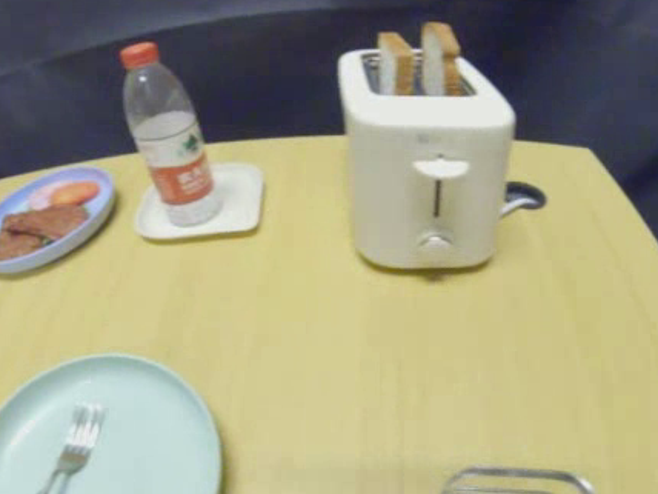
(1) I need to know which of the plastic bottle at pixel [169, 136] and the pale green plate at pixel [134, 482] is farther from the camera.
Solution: the plastic bottle
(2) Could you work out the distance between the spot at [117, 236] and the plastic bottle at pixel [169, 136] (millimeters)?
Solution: 165 millimeters
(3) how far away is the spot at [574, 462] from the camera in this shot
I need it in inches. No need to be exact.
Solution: 11 inches
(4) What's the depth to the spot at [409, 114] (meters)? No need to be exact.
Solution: 0.35 meters
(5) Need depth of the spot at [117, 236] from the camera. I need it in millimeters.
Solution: 537 millimeters
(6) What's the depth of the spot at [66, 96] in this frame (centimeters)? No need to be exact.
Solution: 71 centimeters
